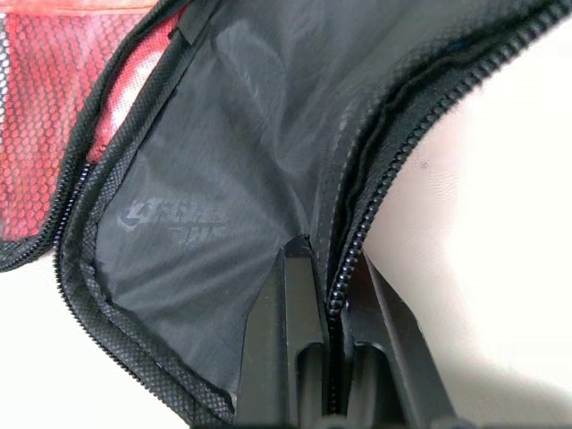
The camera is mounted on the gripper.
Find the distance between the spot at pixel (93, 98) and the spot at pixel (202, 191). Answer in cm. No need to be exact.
6
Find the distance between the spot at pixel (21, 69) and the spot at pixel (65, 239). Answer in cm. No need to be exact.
10
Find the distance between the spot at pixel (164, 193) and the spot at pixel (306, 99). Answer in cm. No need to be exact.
6
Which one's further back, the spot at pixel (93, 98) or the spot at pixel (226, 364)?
spot at pixel (93, 98)
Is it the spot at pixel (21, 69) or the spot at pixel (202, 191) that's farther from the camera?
spot at pixel (21, 69)
